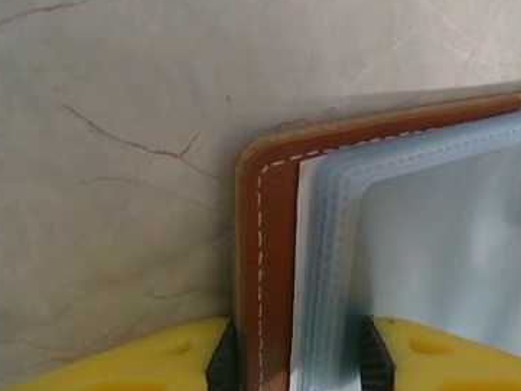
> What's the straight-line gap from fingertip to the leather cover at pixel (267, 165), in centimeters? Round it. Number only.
3
